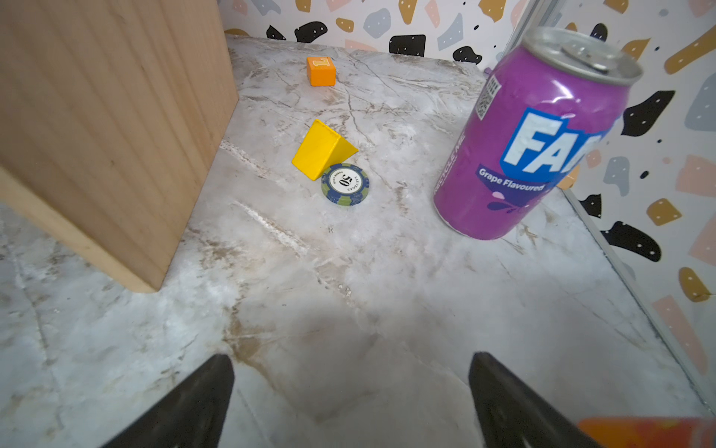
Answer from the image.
Please tell me if, in the camera image, the end effector must shift up or down to be aimed at the logo at <545, 150>. -> Up.
What's the camera depth reading for the logo at <545, 150>? I need it in inches. A rough figure will do. Spell it out. -> Five inches.
Is my end effector aligned on the purple can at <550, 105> inside 1.9 inches? -> Nope.
The purple can is how far from the camera? I need it in inches. A rough figure will do. Spell it out. -> Five inches.
What's the along-axis gap between the gripper tips and the lid at <572, 52>? I need it in inches. A rough figure will do. Spell it out. -> Three inches.
how much left or right till im lined up with the lid at <572, 52>
I need it in inches. A rough figure will do. Spell it out. -> Four inches to the right.
Determine whether the logo at <545, 150> is positioned to the right of the gripper in the frame. -> Yep.
